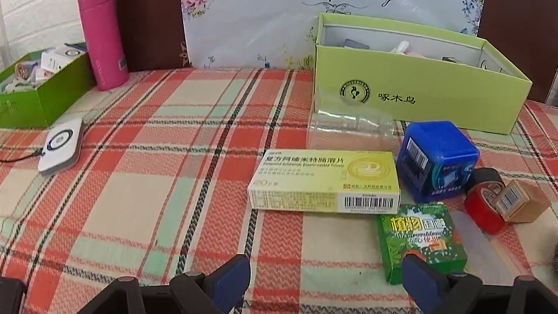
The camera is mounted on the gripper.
camera proximity the gold box near (522, 200) vs the light green open box near (420, 84): the gold box
depth of the green packet near (420, 241): 8.6 inches
deeper of the pink bottle near (101, 35) and the blue cube box near (437, 160): the pink bottle
the yellow medicine box near (325, 187) length estimate: 4.7 inches
